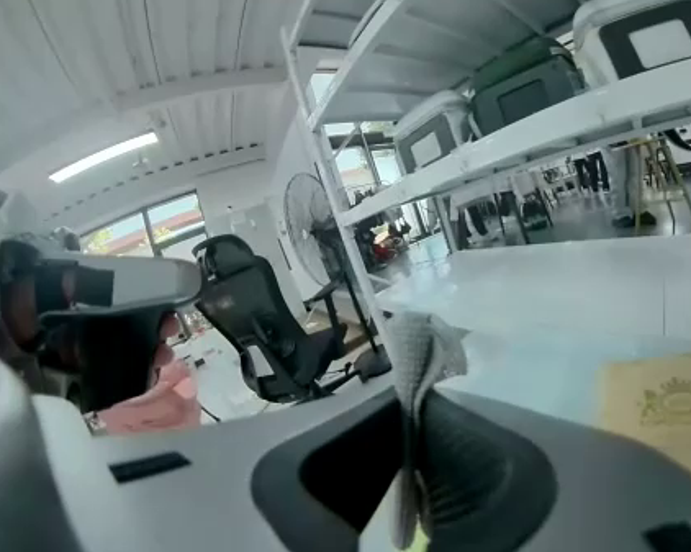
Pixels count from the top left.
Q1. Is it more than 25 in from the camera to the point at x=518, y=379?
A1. no

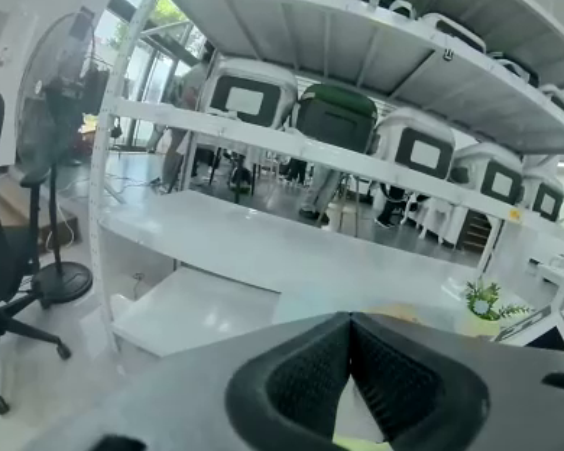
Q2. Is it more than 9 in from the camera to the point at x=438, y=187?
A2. yes

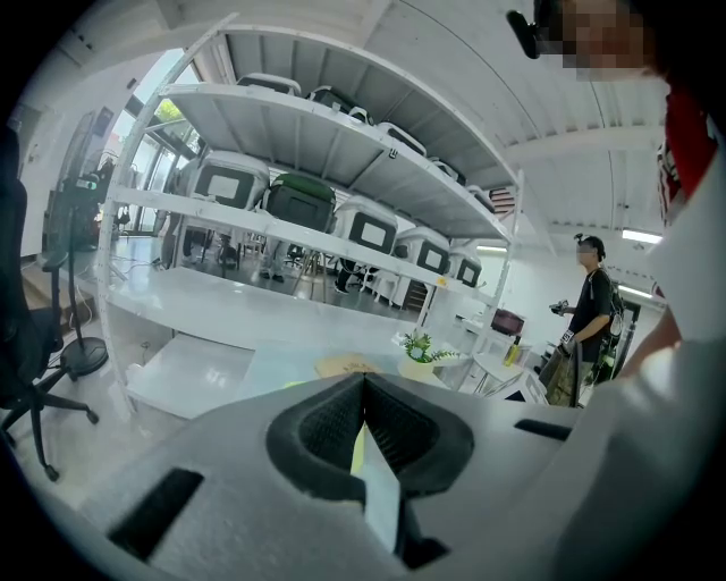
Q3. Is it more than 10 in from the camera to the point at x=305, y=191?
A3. yes

